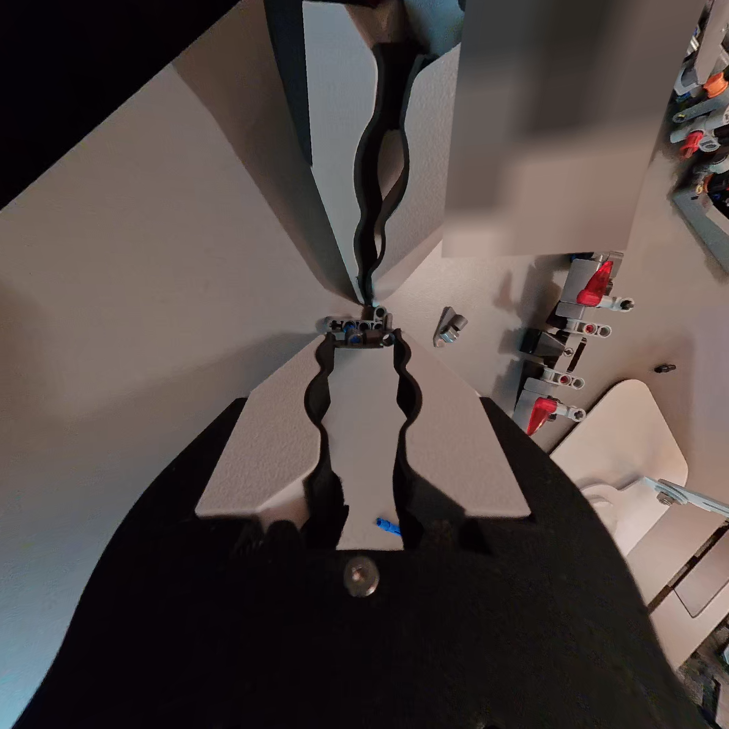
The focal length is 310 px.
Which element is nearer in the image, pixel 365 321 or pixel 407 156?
pixel 407 156

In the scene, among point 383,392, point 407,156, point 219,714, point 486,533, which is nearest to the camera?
point 219,714

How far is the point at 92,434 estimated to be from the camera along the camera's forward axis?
0.140 m

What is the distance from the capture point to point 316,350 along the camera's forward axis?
11.5cm

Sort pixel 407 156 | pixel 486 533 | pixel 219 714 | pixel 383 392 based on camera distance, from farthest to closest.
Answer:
pixel 383 392
pixel 407 156
pixel 486 533
pixel 219 714

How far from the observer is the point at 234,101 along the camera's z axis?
126 mm

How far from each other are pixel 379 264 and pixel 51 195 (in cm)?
12.8

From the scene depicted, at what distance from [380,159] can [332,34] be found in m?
0.062

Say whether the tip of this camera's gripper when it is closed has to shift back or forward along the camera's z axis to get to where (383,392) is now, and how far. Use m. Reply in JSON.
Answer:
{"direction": "forward", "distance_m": 0.026}

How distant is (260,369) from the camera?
15.5 cm

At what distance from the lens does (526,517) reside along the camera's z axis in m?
0.062

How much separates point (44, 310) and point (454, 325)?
189mm

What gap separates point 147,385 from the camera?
0.466ft

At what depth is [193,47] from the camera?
0.388 feet

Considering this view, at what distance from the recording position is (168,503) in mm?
64

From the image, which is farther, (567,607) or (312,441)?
(312,441)

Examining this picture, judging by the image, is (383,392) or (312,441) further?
(383,392)

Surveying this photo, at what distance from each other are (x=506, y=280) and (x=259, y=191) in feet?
0.473

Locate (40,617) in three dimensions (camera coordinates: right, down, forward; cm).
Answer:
(-16.1, 12.5, 15.1)

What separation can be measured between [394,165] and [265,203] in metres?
0.064

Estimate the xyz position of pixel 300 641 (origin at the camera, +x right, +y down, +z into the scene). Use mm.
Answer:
(-9, 39, 43)

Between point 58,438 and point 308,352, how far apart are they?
4.86 inches

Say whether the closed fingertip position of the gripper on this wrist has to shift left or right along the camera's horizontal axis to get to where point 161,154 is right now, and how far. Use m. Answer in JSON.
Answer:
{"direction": "left", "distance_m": 0.082}

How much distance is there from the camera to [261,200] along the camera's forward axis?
138 mm

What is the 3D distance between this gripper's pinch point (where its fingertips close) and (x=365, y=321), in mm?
10

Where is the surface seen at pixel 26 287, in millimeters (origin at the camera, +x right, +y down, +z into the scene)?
(-134, -30, 121)

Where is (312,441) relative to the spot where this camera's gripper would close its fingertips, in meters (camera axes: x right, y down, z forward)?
(-0.014, 0.035, -0.075)
